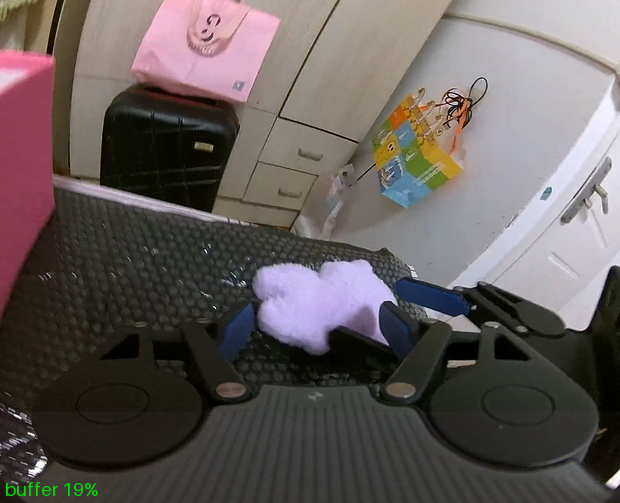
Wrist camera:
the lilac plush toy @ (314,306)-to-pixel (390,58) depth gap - 655mm
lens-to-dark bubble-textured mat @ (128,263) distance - 160mm
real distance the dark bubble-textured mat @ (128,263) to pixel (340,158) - 1025mm
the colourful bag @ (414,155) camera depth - 655mm
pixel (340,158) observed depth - 1101mm
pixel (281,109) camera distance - 881mm
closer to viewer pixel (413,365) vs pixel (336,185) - pixel (413,365)
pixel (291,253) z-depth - 234mm
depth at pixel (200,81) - 590mm
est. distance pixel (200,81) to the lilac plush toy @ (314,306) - 660mm
